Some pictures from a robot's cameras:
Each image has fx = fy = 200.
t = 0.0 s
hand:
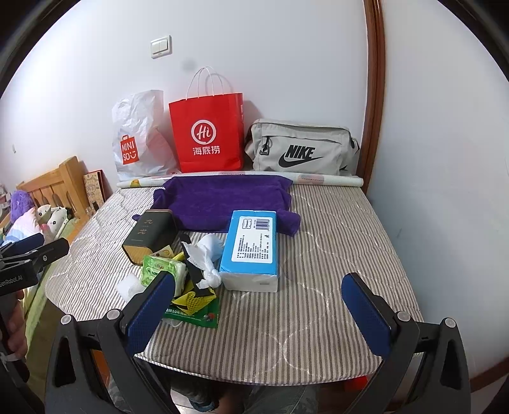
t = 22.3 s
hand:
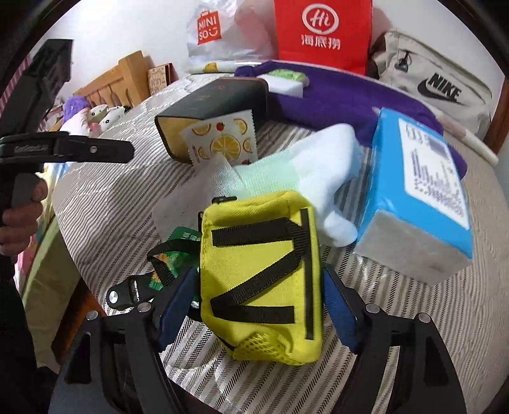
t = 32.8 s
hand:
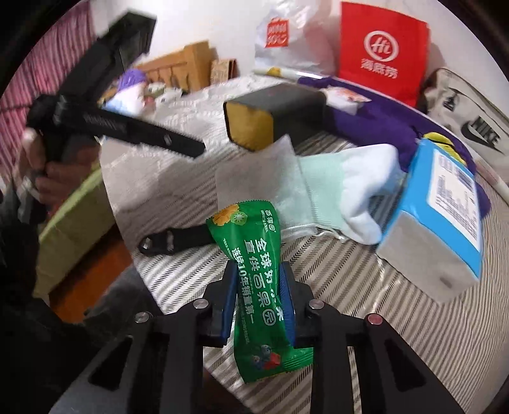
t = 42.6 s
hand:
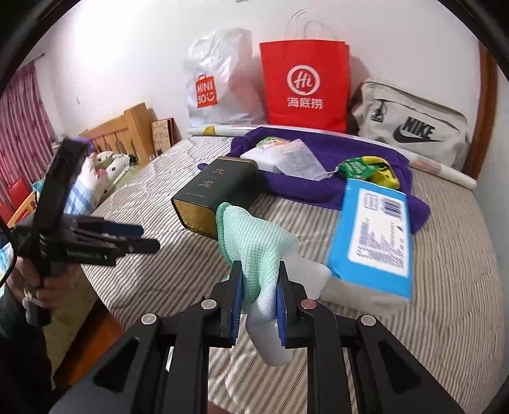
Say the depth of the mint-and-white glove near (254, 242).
Approximately 13.1 centimeters.

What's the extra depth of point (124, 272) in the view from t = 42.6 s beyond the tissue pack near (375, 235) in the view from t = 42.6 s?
Approximately 6.7 centimeters.

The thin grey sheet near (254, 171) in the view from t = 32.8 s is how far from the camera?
Approximately 18.5 centimeters.

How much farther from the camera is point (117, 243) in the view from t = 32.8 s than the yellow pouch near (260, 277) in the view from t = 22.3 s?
76.2 centimeters.

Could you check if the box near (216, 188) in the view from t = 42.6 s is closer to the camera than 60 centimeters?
Yes.

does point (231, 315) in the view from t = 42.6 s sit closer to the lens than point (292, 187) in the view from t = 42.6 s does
Yes.

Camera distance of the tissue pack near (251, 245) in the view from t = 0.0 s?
Approximately 32.4 centimeters.

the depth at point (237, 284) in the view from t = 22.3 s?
Approximately 10.9 centimeters.

